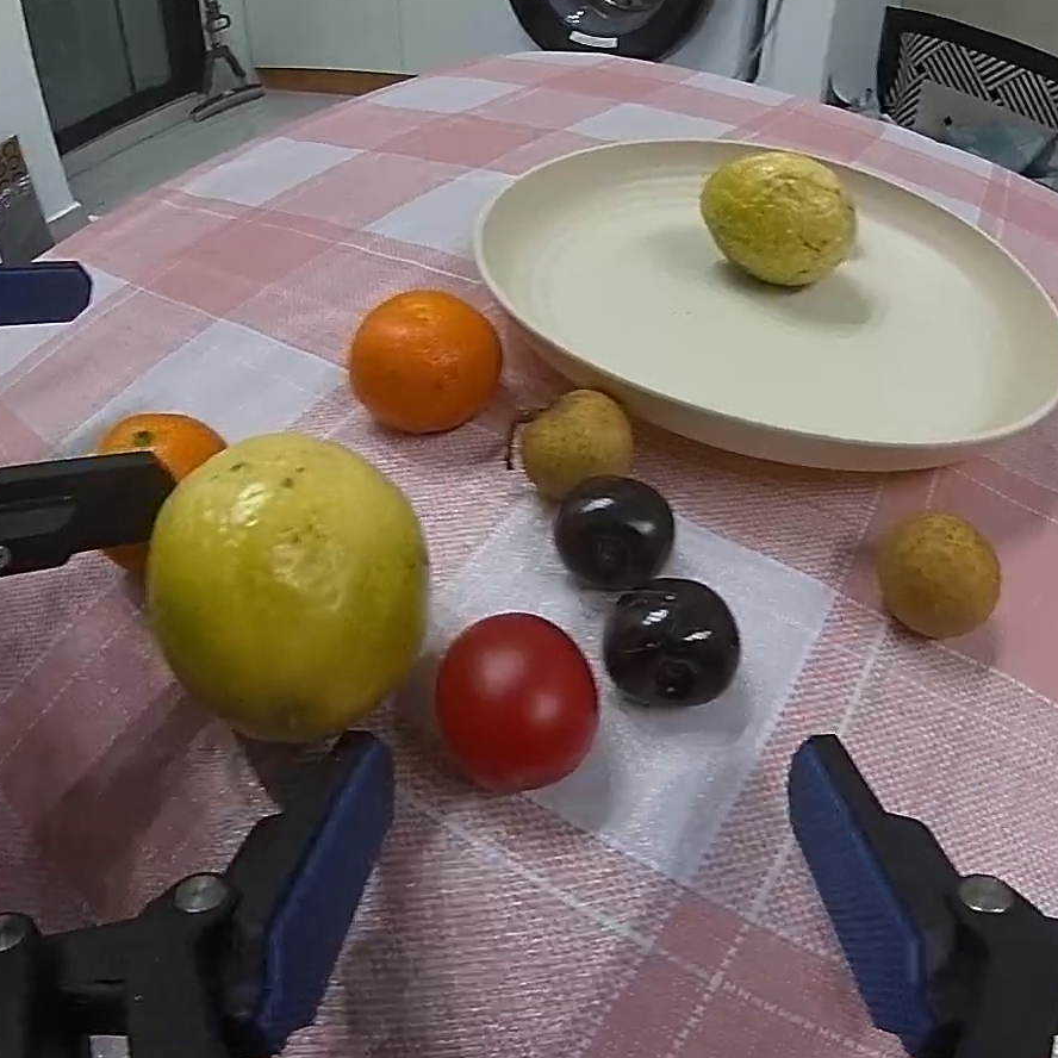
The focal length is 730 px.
Question: Splitting the image down the middle, would the left piece hold less or more of the cream plate at (794, 447) than the right piece?
Answer: less

Question: Moving the cream plate at (794, 447) the greatest distance sideways to touch a side border, which border, right or left, would it touch?
Answer: left

Question: A person stands opposite the camera, facing it. Is 'reach right from the red tomato at (515, 696)' the right advice for getting the big yellow fruit at (290, 585)?
Answer: yes

Question: In the camera's view, which way would the big yellow fruit at (290, 585) need to slide to line up with the red tomato at (515, 696): right or left?
Answer: right

